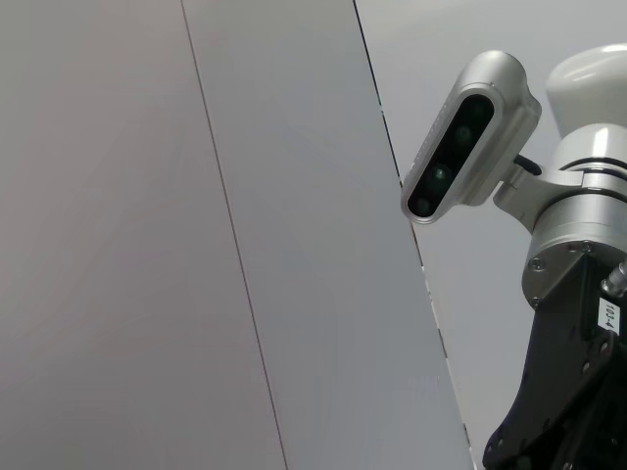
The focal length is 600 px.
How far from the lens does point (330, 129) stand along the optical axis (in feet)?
2.591

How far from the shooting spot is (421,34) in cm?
90.2

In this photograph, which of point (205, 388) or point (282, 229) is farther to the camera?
point (282, 229)

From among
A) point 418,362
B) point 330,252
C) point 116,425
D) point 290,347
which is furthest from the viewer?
point 418,362

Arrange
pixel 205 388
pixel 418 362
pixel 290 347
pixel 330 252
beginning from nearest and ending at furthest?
pixel 205 388 < pixel 290 347 < pixel 330 252 < pixel 418 362

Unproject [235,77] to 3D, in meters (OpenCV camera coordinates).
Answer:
(-0.077, -0.173, 0.646)

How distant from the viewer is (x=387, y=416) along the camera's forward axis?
734 millimetres

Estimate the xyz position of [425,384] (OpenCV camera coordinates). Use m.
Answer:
(0.166, 0.206, 0.840)

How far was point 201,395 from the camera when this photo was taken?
1.630ft

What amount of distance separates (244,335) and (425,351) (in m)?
0.391

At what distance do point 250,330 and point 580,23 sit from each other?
0.597 metres

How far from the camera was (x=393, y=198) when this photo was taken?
90.1 cm

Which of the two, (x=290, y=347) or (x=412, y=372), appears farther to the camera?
(x=412, y=372)

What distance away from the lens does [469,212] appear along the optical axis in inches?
34.78

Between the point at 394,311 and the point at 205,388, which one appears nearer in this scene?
the point at 205,388

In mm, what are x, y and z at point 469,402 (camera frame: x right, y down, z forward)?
(243, 247, 897)

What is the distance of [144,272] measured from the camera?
18.87 inches

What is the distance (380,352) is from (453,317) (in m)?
0.195

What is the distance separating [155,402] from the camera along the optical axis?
45.8 centimetres

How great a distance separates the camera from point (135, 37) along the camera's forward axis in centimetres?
53.8

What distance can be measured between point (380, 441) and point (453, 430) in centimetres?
21.3

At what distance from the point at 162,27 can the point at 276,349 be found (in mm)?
328
